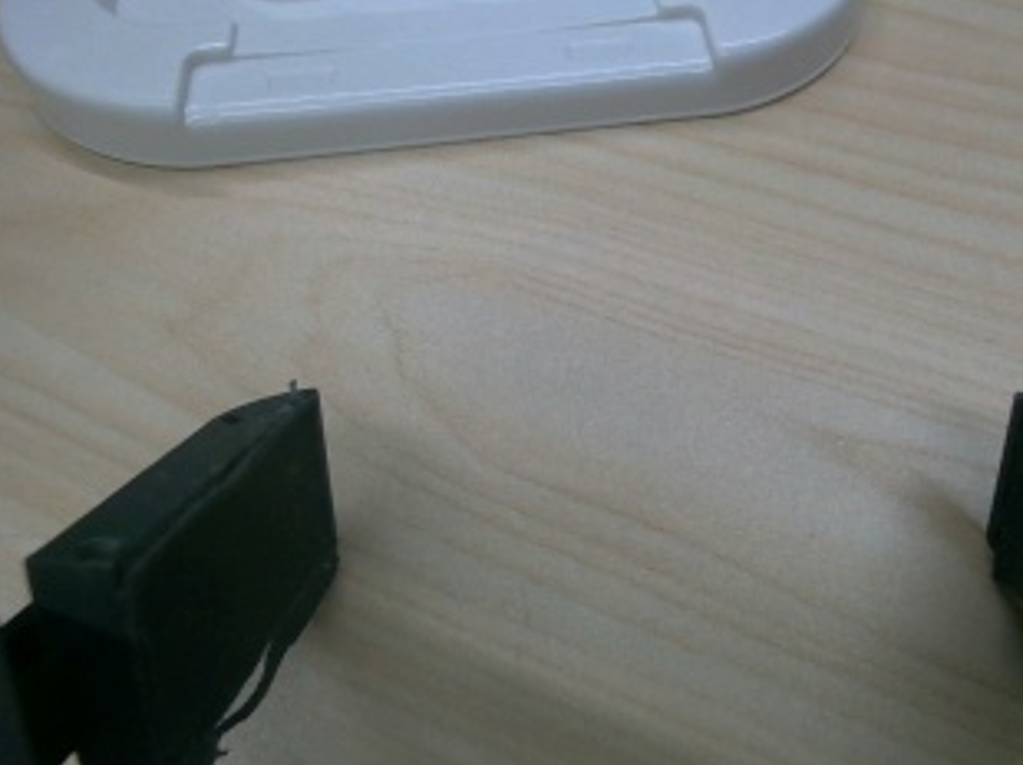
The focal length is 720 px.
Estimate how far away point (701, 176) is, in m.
0.13
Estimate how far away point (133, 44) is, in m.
0.13
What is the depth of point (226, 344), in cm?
11.2
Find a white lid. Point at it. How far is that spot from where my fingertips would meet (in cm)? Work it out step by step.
Where the fingertips would meet: pixel (652, 414), depth ≈ 11.2 cm
White lid: pixel (430, 51), depth ≈ 13.0 cm
Forward = object depth - fingertip depth = 13.0 - 11.2 = 1.8 cm
Right of the fingertips ≈ -3.9 cm
Down from the fingertips ≈ -6.5 cm
Total distance = sqrt(forward^2 + right^2 + down^2) = sqrt(1.8^2 + (-3.9)^2 + (-6.5)^2) = 7.8 cm
